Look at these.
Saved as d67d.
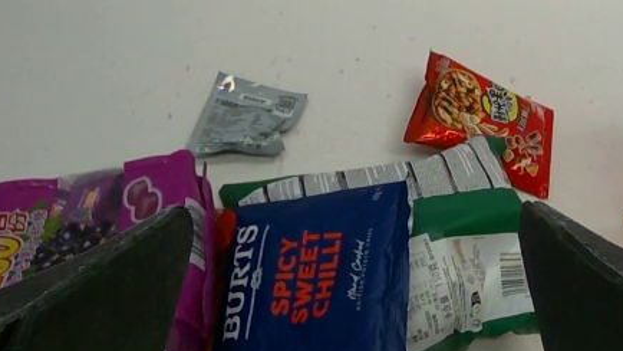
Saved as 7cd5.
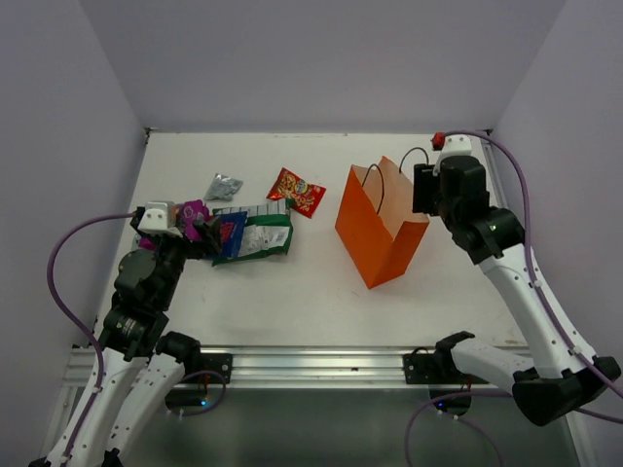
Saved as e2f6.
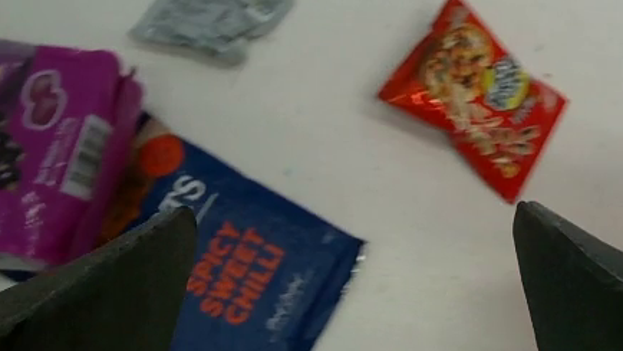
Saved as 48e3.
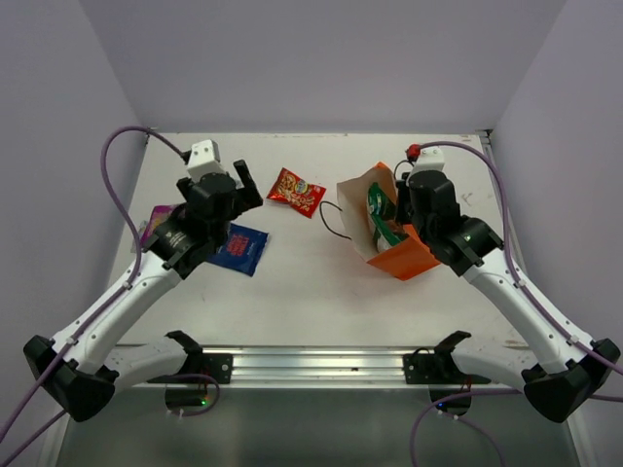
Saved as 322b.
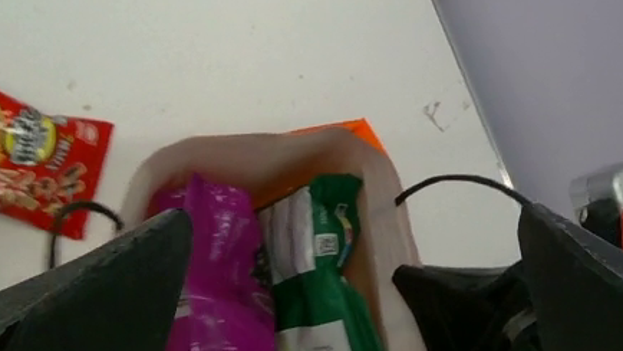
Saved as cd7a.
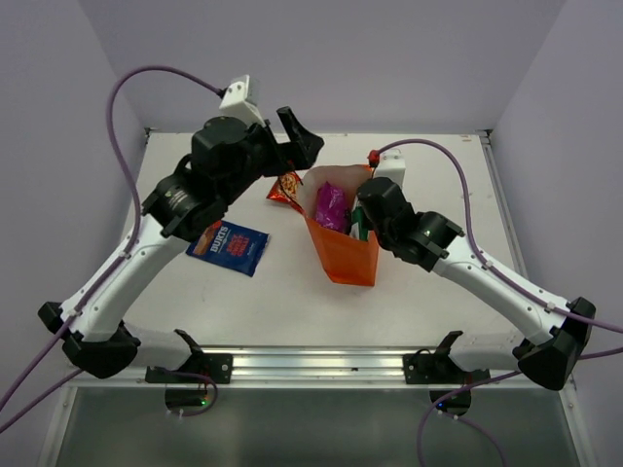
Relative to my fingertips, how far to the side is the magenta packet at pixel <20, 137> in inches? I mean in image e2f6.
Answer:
left by 7.9 in
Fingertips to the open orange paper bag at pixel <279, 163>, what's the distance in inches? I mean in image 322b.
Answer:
9.7 in
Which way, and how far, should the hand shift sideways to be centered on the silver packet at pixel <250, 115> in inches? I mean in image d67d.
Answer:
left by 4.5 in
